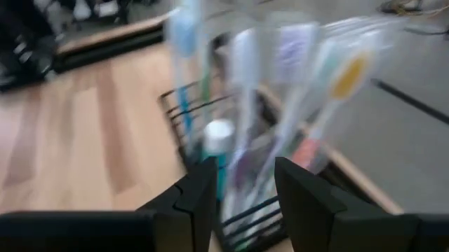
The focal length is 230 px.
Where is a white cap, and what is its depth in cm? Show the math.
Location: (219, 129)
Edge pixels: (219, 119), (219, 153)
Apparent size = 153 - 119 = 34 px
Actual size: about 3.0 cm
Distance = focal length * actual size / apparent size = 230 * 3.0 / 34 = 20.3 cm
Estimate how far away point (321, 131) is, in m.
0.140
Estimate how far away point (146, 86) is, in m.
0.434
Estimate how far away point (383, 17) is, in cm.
244.3
